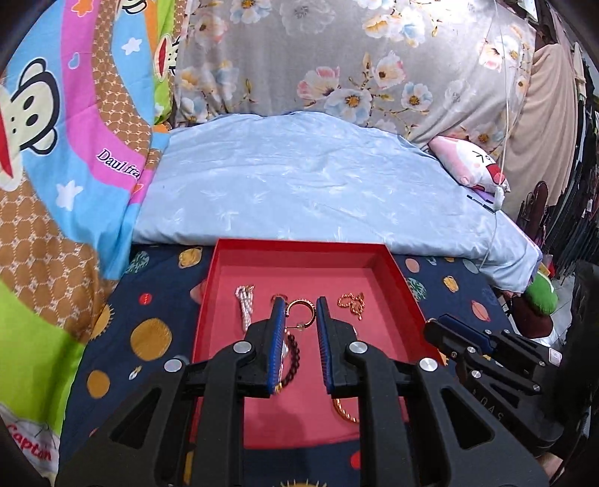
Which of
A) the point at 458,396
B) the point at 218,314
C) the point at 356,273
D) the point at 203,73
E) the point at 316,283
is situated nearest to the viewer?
the point at 458,396

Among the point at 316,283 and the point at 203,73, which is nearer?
the point at 316,283

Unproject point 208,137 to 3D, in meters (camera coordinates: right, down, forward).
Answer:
(-0.300, -0.348, 0.659)

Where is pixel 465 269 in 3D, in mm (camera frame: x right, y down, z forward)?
(353, 56, 394)

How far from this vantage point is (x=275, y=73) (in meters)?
0.779

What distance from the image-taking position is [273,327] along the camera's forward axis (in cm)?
9.0

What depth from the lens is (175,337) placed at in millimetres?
219

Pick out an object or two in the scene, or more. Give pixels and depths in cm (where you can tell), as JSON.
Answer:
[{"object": "pale blue pillow", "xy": [299, 180], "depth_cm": 49.1}, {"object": "dark beaded bracelet", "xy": [294, 359]}, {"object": "twisted gold bangle", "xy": [343, 412]}, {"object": "gold hoop earring", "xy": [299, 305]}, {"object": "tangled gold chain", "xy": [351, 304]}, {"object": "shallow red cardboard tray", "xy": [299, 247], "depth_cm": 30.9}]

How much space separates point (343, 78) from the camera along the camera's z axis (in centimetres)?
80.1

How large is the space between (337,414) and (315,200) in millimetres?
355

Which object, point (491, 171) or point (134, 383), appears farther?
point (491, 171)

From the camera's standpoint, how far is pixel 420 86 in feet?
2.573

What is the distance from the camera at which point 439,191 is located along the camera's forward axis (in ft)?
2.095

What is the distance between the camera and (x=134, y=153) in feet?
1.231

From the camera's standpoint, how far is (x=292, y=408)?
0.598 ft

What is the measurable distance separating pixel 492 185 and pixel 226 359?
3.899 feet

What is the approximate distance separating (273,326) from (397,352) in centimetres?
22.1

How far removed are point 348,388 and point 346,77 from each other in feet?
3.540
